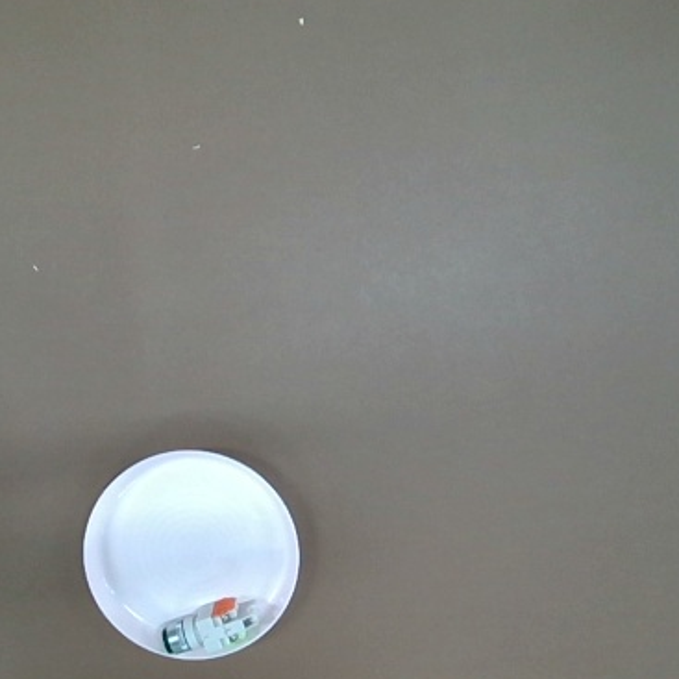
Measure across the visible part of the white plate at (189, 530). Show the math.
Physical span: about 18.2 cm
Edges: (84, 554), (298, 554)
Span in pixels = 298 - 84 = 214 px
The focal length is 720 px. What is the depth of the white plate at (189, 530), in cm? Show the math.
Distance from the camera = focal length * physical span / span in pixels = 720 * 18.2 / 214 = 61.2 cm
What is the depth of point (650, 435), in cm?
60.7
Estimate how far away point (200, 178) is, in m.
0.584
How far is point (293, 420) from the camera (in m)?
0.610
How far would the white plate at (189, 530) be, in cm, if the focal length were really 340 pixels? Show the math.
Distance from the camera = focal length * physical span / span in pixels = 340 * 18.2 / 214 = 28.9 cm
